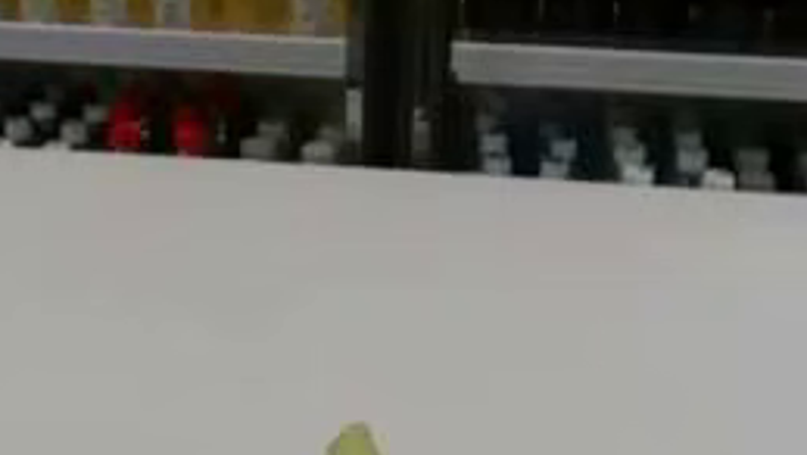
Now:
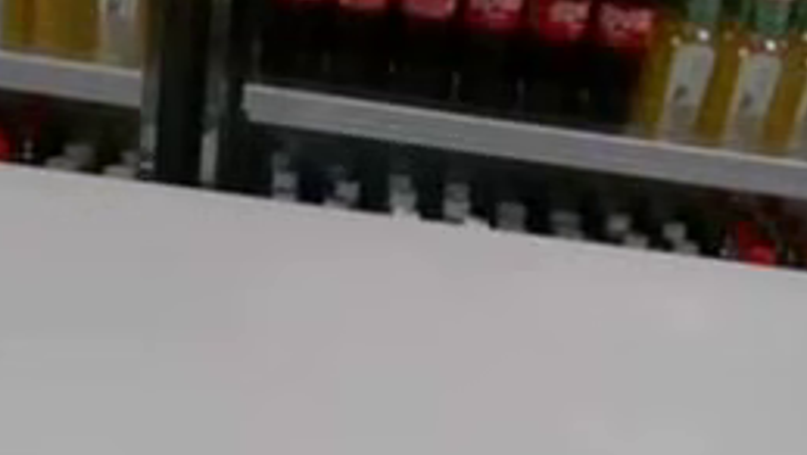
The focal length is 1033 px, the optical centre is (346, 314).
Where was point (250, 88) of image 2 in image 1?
[458, 46]
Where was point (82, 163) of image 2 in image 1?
[277, 143]
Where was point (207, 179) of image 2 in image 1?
[415, 149]
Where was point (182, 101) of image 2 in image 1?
[380, 67]
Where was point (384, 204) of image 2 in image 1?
[608, 162]
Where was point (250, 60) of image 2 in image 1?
[457, 15]
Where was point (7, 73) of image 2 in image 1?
[199, 54]
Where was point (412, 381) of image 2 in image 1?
[768, 407]
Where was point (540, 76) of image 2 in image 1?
[791, 1]
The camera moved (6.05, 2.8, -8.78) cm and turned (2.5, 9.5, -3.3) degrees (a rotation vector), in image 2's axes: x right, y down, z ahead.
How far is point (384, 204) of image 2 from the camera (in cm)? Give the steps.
In image 1: (608, 162)
Lens distortion: small
Corrected for the turn = (608, 162) rotated by (-2.5, -9.5, 3.3) degrees = (437, 221)
Disparity in x = 437 - 384 = 53 px
Pixels from centre = 437 - 346 = 91 px
Depth = (focal length · move right - pixels from centre · move ahead) / disparity = (1033 · 6.05 - 91 · (-8.78)) / 53 = (6249.65 - (-798.98)) / 53 = 7048.63 / 53 = 133.0 cm
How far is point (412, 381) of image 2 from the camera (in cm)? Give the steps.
In image 1: (768, 407)
Lens distortion: small
Corrected for the turn = (768, 407) rotated by (-2.5, -9.5, 3.3) degrees = (574, 465)
Disparity in x = 574 - 412 = 162 px
Pixels from centre = 574 - 346 = 228 px
Depth = (focal length · move right - pixels from centre · move ahead) / disparity = (1033 · 6.05 - 228 · (-8.78)) / 162 = (6249.65 - (-2001.84)) / 162 = 8251.49 / 162 = 50.9 cm
